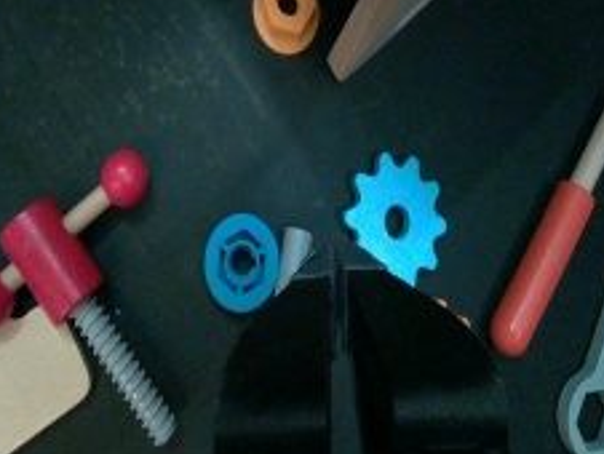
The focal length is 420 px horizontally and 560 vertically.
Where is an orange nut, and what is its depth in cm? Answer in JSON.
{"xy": [284, 1], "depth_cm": 21.0}
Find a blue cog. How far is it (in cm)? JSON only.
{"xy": [404, 249], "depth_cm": 21.0}
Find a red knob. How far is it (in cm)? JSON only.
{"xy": [124, 174], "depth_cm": 18.1}
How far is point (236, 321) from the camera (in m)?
0.200
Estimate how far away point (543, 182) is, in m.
0.233
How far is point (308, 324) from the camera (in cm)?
9.1
